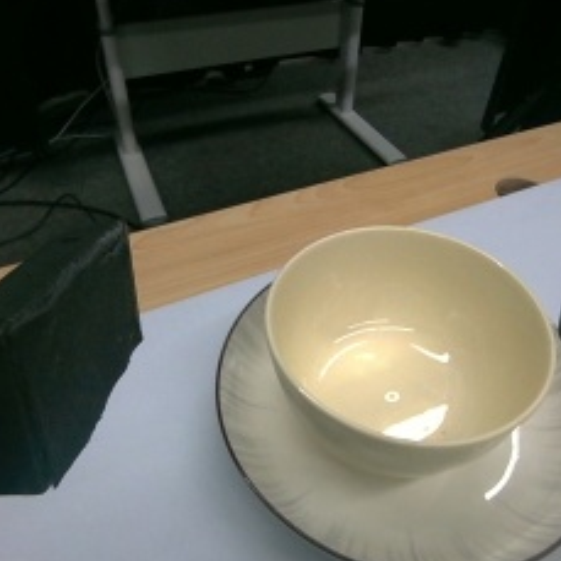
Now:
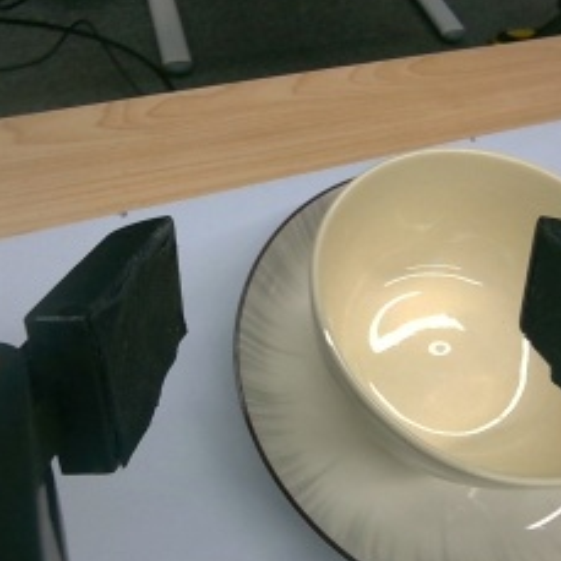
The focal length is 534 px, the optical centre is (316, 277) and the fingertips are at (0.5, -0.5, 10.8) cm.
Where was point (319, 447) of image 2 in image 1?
[296, 479]
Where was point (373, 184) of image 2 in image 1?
[309, 258]
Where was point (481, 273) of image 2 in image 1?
[411, 322]
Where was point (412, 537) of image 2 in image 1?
[383, 539]
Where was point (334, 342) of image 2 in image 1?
[296, 379]
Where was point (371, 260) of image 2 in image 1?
[318, 322]
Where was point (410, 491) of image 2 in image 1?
[376, 504]
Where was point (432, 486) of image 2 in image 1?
[395, 496]
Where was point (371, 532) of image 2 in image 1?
[346, 537]
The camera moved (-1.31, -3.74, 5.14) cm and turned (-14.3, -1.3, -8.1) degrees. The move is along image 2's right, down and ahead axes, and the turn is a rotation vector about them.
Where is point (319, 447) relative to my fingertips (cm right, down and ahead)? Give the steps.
In image 1: (296, 479)
Lens distortion: small
Corrected for the turn = (296, 479) rotated by (14.3, 1.3, 8.1) degrees = (291, 334)
Parallax in y = 334 - 447 = -113 px
Pixels from centre = 334 - 277 = 57 px
Depth = (focal length × move down - pixels from centre × move ahead) / parallax = (534 × (-3.74) - 57 × 5.14) / (-113) = (-1997.16 - 292.98) / (-113) = -2290.14 / (-113) = 20.3 cm
Right of the camera = (x - centre x) × depth / focal length = (319 - 316) × 20.3 / 534 = 0.1 cm
Down from the camera = (y - centre y) × depth / focal length = (447 - 277) × 20.3 / 534 = 6.5 cm
From the fingertips = (right, down, depth) - fingertips = (0.1, 6.5, 20.3) - (0.5, -0.5, 10.8) = (-0.4, 7.0, 9.5) cm
Between the fingers? no
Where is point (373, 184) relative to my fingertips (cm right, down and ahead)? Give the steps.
In image 1: (309, 258)
Lens distortion: small
Corrected for the turn = (309, 258) rotated by (14.3, 1.3, 8.1) degrees = (334, 121)
Parallax in y = 121 - 184 = -63 px
Pixels from centre = 121 - 277 = -156 px
Depth = (focal length × move down - pixels from centre × move ahead) / parallax = (534 × (-3.74) - (-156) × 5.14) / (-63) = (-1997.16 - (-801.84)) / (-63) = -1195.32 / (-63) = 19.0 cm
Right of the camera = (x - centre x) × depth / focal length = (373 - 316) × 19.0 / 534 = 2.0 cm
Down from the camera = (y - centre y) × depth / focal length = (184 - 277) × 19.0 / 534 = -3.3 cm
From the fingertips = (right, down, depth) - fingertips = (2.0, -3.3, 19.0) - (0.5, -0.5, 10.8) = (1.5, -2.8, 8.2) cm
Between the fingers? no
